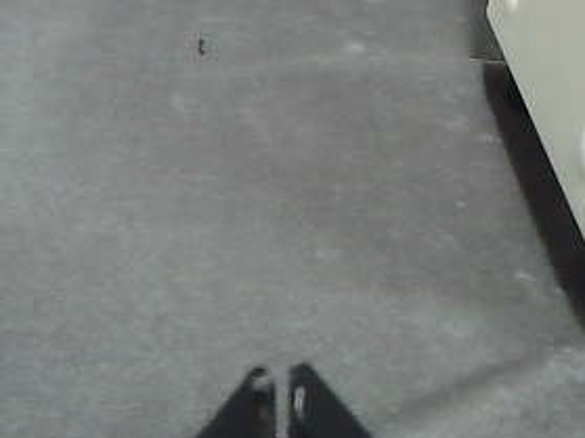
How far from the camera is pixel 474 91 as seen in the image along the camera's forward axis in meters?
0.436

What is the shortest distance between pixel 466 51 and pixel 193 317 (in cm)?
23.8

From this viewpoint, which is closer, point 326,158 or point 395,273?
point 395,273

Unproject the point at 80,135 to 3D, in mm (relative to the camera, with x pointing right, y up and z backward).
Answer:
(-84, 33, -374)

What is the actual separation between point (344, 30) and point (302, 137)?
10.9cm

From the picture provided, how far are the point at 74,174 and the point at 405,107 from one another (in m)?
0.150

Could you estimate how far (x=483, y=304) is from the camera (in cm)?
31.6

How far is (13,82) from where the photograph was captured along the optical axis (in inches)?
15.83

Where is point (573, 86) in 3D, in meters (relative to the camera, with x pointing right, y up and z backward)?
(0.094, 0.044, -0.318)

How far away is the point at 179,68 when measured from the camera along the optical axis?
0.427 m

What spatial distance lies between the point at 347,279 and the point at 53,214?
0.344 ft

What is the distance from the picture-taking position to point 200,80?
0.420m

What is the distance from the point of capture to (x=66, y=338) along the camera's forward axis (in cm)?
28.5

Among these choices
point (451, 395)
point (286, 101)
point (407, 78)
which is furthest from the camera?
point (407, 78)

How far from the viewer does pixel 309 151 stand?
0.382m

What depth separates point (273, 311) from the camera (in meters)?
0.304

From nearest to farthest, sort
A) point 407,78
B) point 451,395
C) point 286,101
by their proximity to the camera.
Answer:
point 451,395
point 286,101
point 407,78

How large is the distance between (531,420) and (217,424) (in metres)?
0.193

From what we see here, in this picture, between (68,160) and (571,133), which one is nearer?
(571,133)

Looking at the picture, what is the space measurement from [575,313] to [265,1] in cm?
25.6

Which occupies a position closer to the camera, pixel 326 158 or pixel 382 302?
pixel 382 302

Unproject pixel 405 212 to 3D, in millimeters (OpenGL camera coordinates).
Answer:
(42, 2, -354)

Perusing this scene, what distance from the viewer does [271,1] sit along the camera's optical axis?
498 millimetres
